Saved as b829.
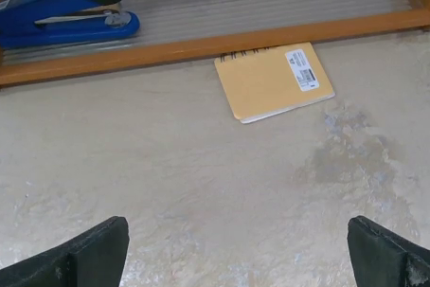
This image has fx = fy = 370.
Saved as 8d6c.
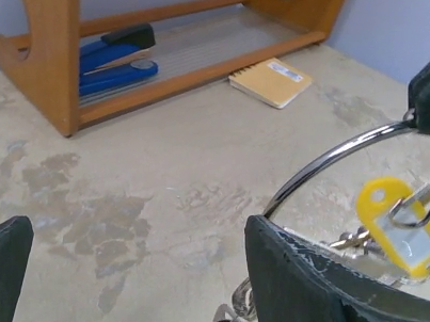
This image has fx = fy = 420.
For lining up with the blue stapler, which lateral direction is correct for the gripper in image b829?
Left

